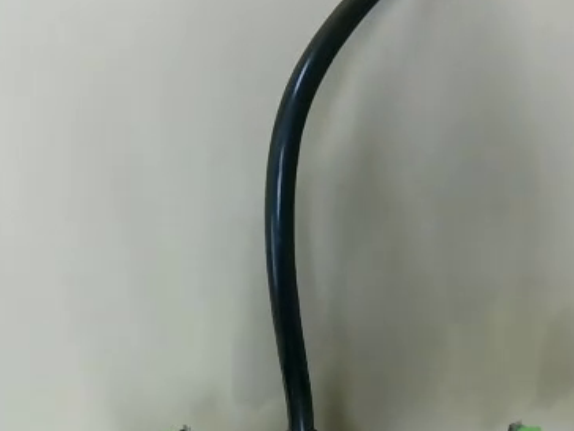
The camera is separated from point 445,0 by 14.8cm.
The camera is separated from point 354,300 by 15.8cm.
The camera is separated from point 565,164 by 14.7cm.
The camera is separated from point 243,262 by 16.1cm.
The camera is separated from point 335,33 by 13.8cm.
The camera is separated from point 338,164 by 15.6cm.
